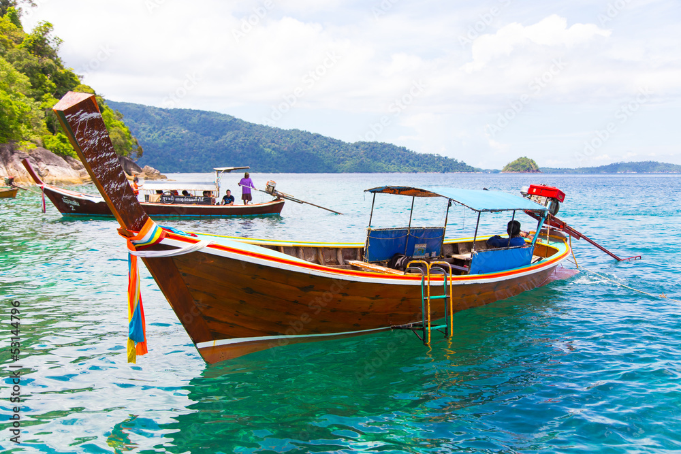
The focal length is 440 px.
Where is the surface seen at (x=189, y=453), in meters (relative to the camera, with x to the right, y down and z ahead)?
(-1.60, 2.41, 4.63)

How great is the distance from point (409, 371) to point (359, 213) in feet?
89.9

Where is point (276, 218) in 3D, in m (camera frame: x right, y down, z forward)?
(-4.00, -0.51, 27.09)

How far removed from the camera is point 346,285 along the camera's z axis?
6.68 m

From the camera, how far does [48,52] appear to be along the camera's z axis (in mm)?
59969

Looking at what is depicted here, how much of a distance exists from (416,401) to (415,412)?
0.28 m

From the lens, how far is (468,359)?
723cm

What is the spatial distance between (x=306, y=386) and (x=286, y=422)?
92 cm

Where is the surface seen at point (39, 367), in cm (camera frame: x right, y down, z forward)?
(-435, 203, 628)

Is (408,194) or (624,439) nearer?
(624,439)

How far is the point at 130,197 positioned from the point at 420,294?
497 centimetres

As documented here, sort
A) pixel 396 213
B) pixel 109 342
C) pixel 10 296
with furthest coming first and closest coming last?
pixel 396 213, pixel 10 296, pixel 109 342

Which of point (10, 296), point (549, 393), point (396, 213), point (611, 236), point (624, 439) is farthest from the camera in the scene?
point (396, 213)

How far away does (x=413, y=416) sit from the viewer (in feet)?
18.0

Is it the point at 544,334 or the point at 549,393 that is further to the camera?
the point at 544,334

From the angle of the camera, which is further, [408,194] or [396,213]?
[396,213]

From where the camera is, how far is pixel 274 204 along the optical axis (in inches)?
1061

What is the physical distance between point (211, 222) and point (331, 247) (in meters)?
16.1

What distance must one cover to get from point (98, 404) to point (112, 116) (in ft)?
245

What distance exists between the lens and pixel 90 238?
17.3m

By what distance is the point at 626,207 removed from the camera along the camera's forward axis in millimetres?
38406

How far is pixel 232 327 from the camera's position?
639cm

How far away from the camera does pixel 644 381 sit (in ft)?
21.4
